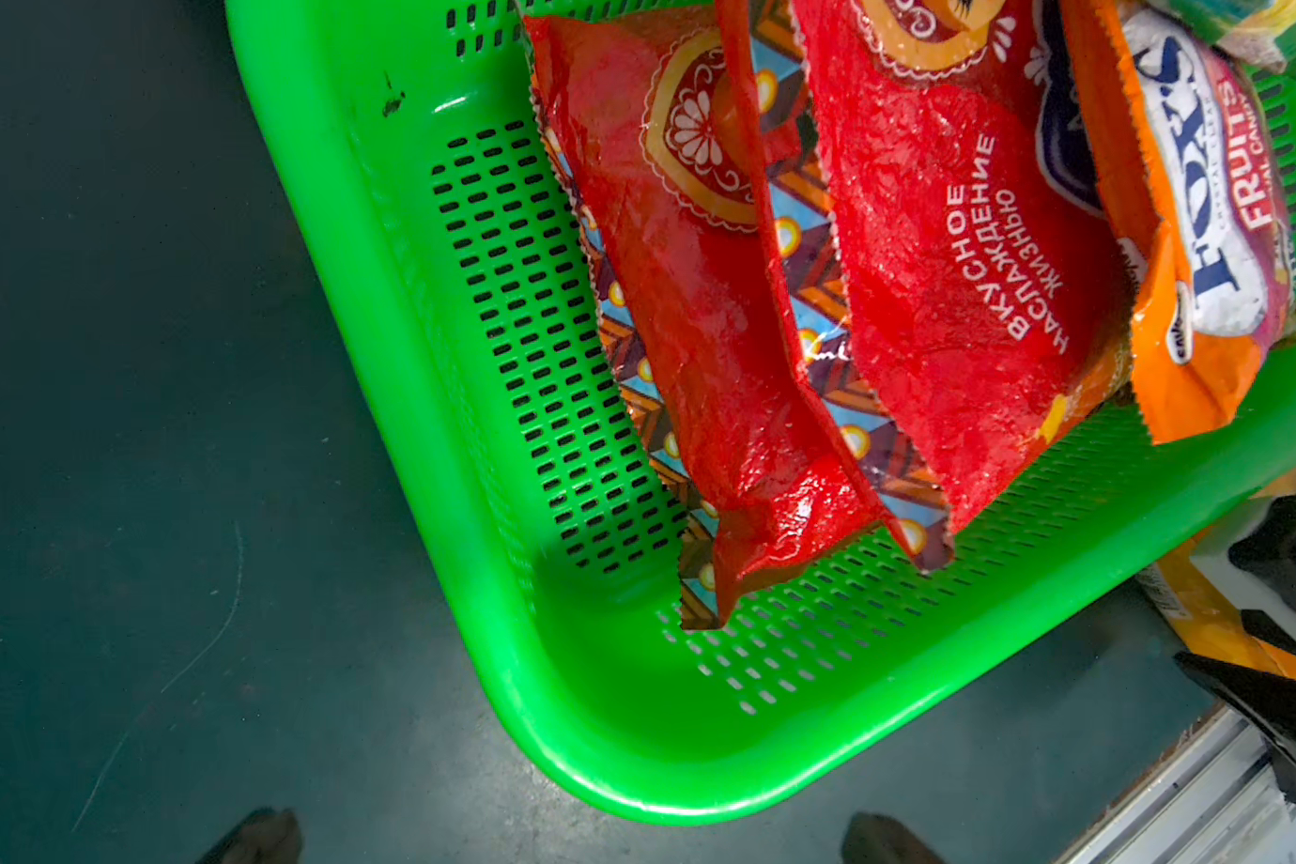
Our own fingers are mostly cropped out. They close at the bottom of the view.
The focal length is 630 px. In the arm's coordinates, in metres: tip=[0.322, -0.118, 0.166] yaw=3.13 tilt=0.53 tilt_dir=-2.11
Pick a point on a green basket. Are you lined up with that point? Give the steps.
Green basket: at (678, 726)
Spot straight below the gripper: (501, 715)
Gap right in the picture: about 0.056 m
Gap up in the picture: about -0.014 m
Picture right, in the arm's axes = (cos(yaw), sin(yaw)) = (cos(3.13), sin(3.13)) = (-1.000, 0.012)
Picture up, in the arm's axes = (-sin(yaw), cos(yaw)) = (-0.012, -1.000)
Move = gap right * picture right + gap up * picture up = 0.056 * (-1.000, 0.012) + (-0.014) * (-0.012, -1.000) = (-0.056, 0.015) m
Target = tip + move = (0.322, -0.118) + (-0.056, 0.015) = (0.266, -0.103) m
Distance to move = sqrt((-0.056)^2 + 0.015^2) = 0.058 m
Lined up (within 0.02 m)? 0.058 >= 0.02, so no
